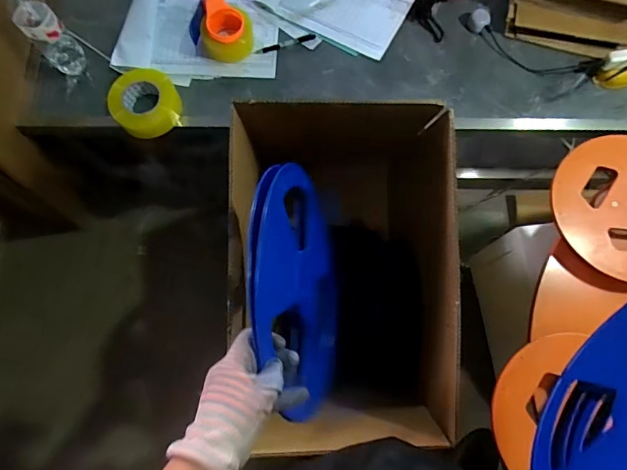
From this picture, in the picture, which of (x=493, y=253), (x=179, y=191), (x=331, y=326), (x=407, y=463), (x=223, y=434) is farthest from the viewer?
(x=179, y=191)

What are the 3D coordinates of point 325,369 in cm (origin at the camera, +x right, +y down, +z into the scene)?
(1.7, 20.1, 65.1)

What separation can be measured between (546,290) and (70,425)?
4.325ft

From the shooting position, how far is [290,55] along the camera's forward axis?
96.8 cm

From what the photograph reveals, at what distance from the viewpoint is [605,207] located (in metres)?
0.776

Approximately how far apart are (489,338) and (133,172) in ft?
3.500

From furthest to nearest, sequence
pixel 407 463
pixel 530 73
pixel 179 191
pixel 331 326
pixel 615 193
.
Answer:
pixel 179 191, pixel 530 73, pixel 615 193, pixel 331 326, pixel 407 463

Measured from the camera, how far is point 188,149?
1.145m

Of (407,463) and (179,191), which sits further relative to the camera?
(179,191)

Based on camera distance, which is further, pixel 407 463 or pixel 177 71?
pixel 177 71

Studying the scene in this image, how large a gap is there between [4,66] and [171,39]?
33.5 centimetres

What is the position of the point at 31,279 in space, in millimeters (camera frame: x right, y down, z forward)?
(-847, 133, 1304)

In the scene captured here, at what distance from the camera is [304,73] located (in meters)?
0.958

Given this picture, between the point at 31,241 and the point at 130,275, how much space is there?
31.1cm

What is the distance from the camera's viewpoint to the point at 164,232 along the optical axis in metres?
1.290

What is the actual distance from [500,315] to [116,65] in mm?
1041

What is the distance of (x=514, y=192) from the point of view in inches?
50.92

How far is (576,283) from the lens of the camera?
755 mm

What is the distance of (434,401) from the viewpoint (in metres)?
0.791

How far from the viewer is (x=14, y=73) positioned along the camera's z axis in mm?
911

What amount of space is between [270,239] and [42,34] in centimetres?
72.2

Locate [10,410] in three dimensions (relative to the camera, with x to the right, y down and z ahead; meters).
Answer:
(-0.872, 0.505, 1.247)

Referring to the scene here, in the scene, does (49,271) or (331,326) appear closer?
(331,326)
